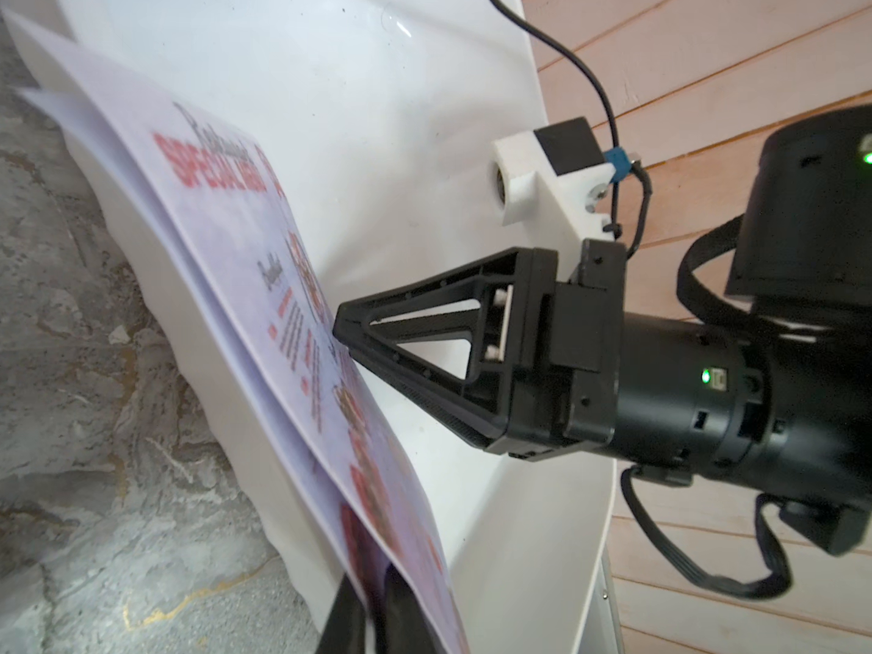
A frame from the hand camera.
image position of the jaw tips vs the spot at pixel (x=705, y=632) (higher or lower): higher
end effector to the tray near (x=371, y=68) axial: 8.4 in
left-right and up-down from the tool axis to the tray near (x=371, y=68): 0.1 in left, 4.5 in up
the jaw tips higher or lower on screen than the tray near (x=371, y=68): lower
